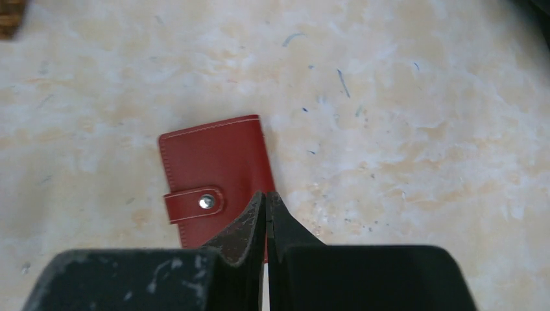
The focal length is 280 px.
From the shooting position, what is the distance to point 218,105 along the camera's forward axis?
0.711ft

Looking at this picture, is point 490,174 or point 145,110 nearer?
point 145,110

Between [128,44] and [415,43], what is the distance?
0.761 feet

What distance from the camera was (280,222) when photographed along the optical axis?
3.87 inches

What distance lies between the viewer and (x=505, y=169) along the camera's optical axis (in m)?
0.24

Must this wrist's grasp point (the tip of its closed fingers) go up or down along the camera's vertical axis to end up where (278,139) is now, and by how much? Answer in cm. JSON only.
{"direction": "up", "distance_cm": 3.4}

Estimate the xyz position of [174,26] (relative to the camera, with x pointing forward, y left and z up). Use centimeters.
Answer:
(21.6, 7.8, 10.2)

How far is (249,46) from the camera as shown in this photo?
0.22 meters

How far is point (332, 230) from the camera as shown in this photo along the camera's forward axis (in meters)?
0.22

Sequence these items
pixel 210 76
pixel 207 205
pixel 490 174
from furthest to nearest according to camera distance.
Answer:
pixel 490 174
pixel 210 76
pixel 207 205

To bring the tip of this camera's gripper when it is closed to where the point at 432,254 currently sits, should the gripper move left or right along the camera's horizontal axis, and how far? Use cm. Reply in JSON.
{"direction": "right", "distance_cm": 2.3}

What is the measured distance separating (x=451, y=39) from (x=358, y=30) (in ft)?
0.27

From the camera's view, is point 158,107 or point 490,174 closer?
point 158,107

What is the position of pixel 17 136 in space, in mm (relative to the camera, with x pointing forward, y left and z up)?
(201, 187, 15)

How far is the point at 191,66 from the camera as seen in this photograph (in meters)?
0.22

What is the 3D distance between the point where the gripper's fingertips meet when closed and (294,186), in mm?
74

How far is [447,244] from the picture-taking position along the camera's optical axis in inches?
9.11

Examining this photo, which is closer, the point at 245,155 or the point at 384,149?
the point at 245,155

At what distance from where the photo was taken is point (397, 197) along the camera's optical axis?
0.749ft

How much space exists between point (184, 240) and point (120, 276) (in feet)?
0.61

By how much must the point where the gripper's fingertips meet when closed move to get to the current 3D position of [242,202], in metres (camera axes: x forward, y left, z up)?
(0.051, 0.019, -0.012)

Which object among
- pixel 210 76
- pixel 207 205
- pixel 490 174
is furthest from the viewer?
pixel 490 174

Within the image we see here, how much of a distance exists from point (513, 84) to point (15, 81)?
40.0 centimetres

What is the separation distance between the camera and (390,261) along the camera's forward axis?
33mm

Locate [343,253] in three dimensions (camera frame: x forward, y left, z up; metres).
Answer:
(0.034, -0.008, -0.012)

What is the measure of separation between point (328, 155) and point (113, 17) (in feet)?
0.65

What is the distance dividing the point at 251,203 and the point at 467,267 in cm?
21.7
